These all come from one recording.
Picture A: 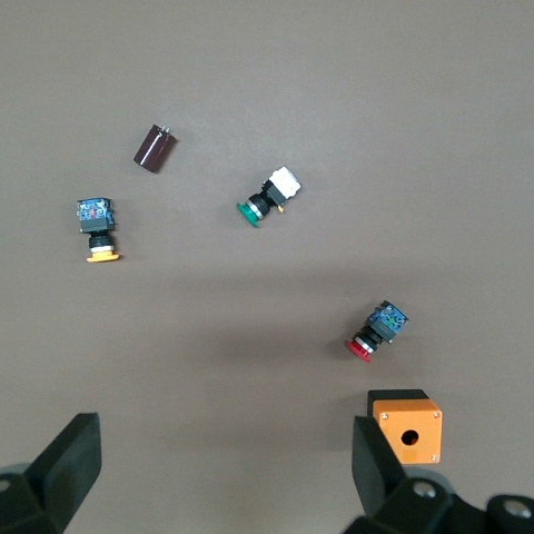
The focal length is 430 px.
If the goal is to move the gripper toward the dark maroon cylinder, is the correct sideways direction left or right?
left
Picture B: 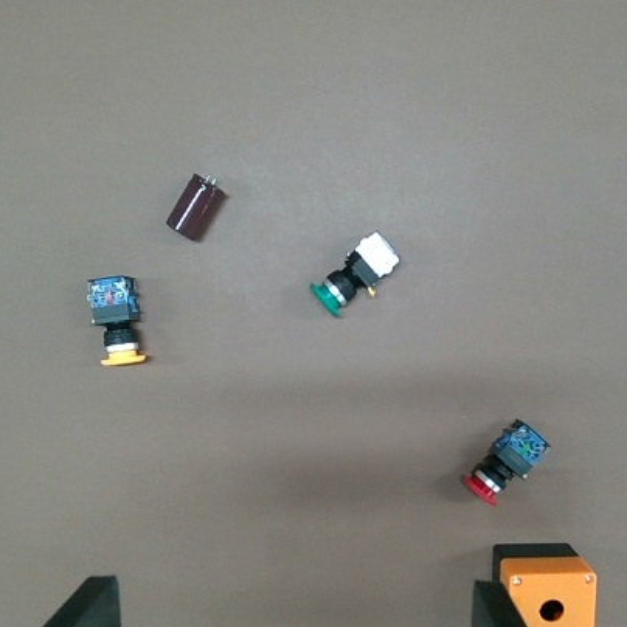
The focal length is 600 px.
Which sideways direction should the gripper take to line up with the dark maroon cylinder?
left
